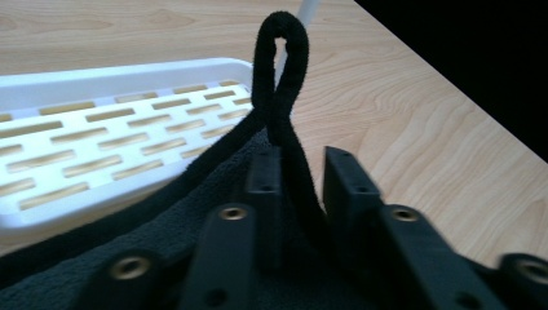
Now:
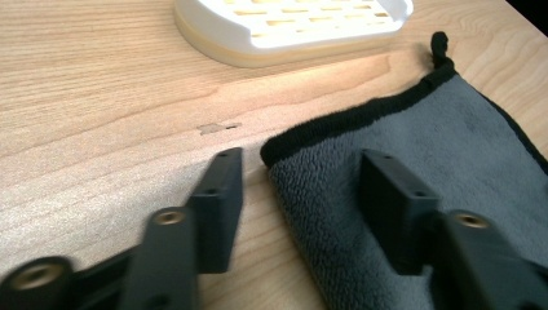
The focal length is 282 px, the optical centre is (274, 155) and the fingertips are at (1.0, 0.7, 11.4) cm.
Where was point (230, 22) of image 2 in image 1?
out of view
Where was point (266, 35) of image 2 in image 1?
[36, 206]
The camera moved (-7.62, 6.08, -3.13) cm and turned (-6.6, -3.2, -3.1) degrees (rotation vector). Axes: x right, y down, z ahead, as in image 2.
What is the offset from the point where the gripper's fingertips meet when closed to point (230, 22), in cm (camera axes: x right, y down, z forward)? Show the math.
Match in image 1: out of view, so can't triangulate
Estimated depth ≈ 12.4 cm
Right of the camera = (x - centre x) * depth / focal length = (230 - 274) * 12.4 / 282 = -1.9 cm
Down from the camera = (y - centre y) * depth / focal length = (22 - 155) * 12.4 / 282 = -5.8 cm
From the fingertips = (right, down, depth) - fingertips = (-1.9, -5.8, 12.4) - (1.0, 0.7, 11.4) = (-2.9, -6.5, 1.0) cm
If I closed now, would that point be between the fingertips? no
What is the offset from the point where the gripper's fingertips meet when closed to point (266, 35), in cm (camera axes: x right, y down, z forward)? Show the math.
Match in image 1: (36, 206)
Lens distortion: small
Corrected for the turn = (36, 206) rotated by (6.6, 3.2, 3.1) degrees = (63, 160)
Shift in x = 63 - 266 = -203 px
Pixels from centre = 63 - 274 = -211 px
Depth = (focal length * move right - pixels from centre * move ahead) / shift = (282 * (-7.62) - (-211) * (-3.13)) / (-203) = (-2148.84 - 660.43) / (-203) = -2809.27 / (-203) = 13.8 cm
Right of the camera = (x - centre x) * depth / focal length = (266 - 274) * 13.8 / 282 = -0.4 cm
Down from the camera = (y - centre y) * depth / focal length = (35 - 155) * 13.8 / 282 = -5.9 cm
From the fingertips = (right, down, depth) - fingertips = (-0.4, -5.9, 13.8) - (1.0, 0.7, 11.4) = (-1.4, -6.6, 2.4) cm
If I closed now, would that point be between the fingertips? no
